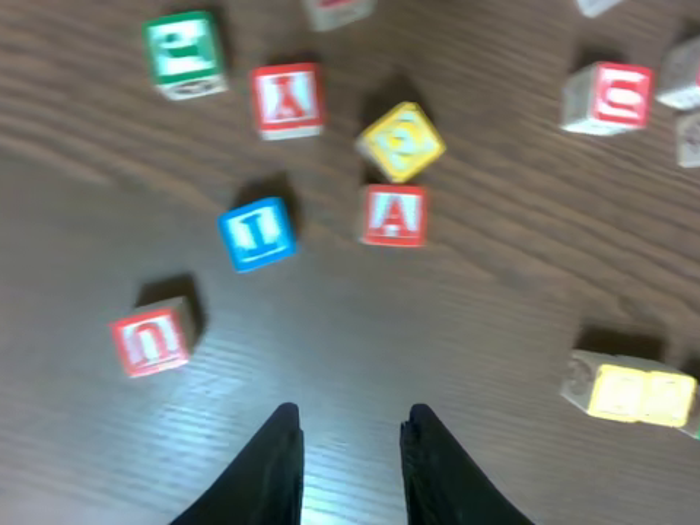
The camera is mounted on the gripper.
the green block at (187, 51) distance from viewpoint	22.0 cm
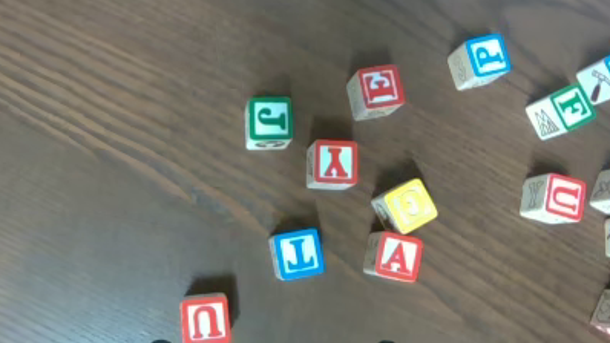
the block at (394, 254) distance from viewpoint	34.4 cm
